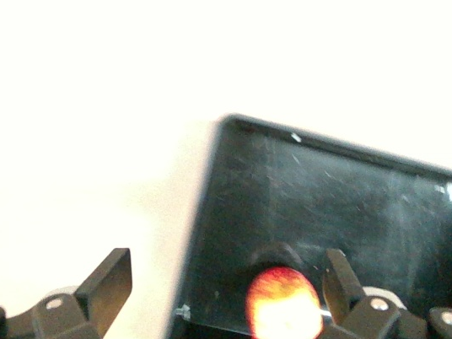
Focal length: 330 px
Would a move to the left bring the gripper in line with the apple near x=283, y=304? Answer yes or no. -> no
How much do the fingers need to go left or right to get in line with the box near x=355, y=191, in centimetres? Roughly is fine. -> 12cm to the right
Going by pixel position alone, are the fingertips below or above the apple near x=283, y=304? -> above
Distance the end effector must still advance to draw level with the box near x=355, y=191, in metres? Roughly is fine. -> 0.18m
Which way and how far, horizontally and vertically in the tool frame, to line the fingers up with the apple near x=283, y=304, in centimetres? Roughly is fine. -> 4cm to the right, then 9cm down
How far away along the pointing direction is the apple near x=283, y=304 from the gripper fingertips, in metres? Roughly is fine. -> 0.12m
